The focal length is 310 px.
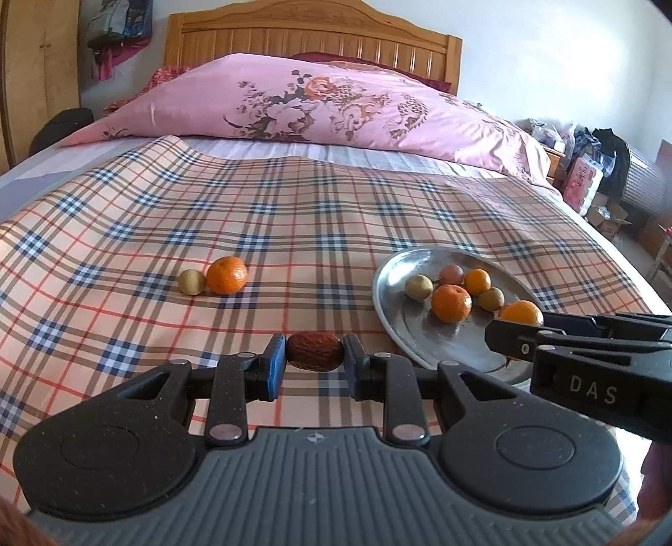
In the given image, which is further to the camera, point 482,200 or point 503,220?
point 482,200

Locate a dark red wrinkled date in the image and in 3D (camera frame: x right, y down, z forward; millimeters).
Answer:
(314,350), at (-3, 38, 136)

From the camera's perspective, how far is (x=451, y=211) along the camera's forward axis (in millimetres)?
510

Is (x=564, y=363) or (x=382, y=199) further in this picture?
(x=382, y=199)

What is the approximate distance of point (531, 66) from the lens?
1.628 metres

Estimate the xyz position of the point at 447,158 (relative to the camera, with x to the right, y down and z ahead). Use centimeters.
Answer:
(39.0, -32.7, 86.2)

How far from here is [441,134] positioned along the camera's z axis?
859 millimetres

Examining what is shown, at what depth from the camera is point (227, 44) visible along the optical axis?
1.588m

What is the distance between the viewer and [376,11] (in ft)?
4.909

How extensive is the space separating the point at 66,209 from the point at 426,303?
0.502 m

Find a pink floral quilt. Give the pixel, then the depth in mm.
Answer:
(336,105), 791 mm

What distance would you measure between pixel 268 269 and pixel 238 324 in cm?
8.6

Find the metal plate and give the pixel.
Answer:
(388, 311)

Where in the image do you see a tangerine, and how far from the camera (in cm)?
(227, 274), 30.5 cm

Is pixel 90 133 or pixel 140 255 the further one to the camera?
pixel 90 133

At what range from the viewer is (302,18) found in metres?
1.519

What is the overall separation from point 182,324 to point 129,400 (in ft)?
0.781

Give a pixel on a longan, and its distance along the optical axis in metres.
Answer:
(191, 281), 0.302 metres

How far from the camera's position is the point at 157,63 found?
162.6cm

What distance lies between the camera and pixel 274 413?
21.3 cm

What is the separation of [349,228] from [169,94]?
0.697 m

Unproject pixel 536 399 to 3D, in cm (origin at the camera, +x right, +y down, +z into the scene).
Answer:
(5.6, 3.5, 6.1)
